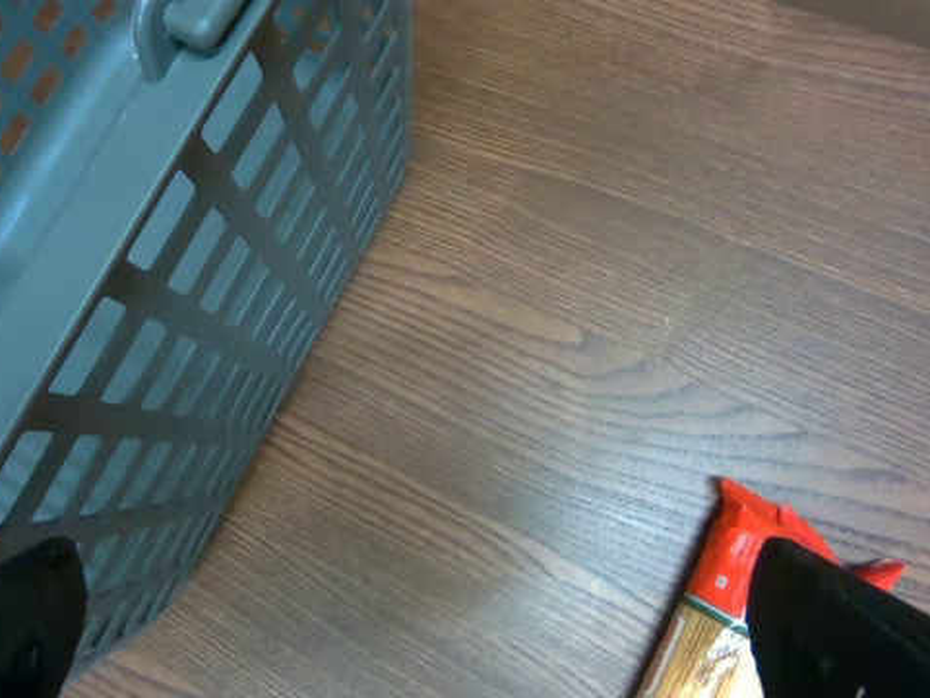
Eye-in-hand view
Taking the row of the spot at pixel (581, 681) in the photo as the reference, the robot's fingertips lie above it.
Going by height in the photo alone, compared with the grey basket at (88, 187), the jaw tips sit lower.
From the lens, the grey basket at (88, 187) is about 5 in away.
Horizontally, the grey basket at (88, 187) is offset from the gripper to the left.
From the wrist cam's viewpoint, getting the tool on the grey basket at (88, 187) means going up.
